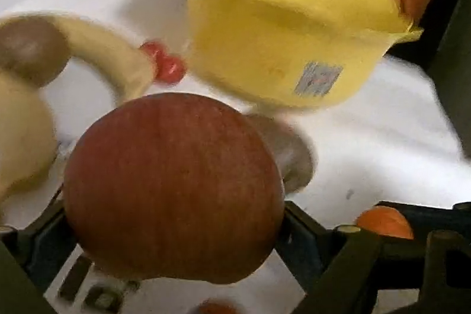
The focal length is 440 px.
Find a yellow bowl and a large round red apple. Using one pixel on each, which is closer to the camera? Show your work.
Yellow bowl: pixel (281, 31), depth ≈ 28.8 cm
Large round red apple: pixel (172, 189), depth ≈ 11.3 cm
Comparison: 11.3 < 28.8
Closer to the camera: large round red apple
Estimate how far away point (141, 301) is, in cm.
18.6
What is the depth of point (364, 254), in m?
0.087
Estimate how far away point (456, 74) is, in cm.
131.9
